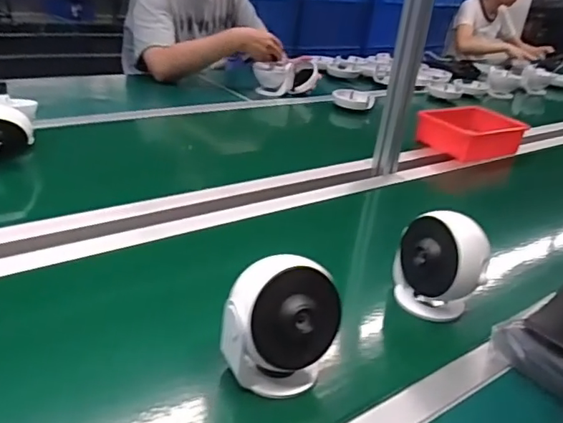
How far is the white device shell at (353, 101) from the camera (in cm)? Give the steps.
Endpoints: (331, 95), (374, 102)
Physical size: about 12.7 cm
Apparent size = sqrt((374 - 331)^2 + (102 - 95)^2) = 44 px
Focal length: about 550 px
Depth = focal length * physical size / apparent size = 550 * 12.7 / 44 = 158.8 cm
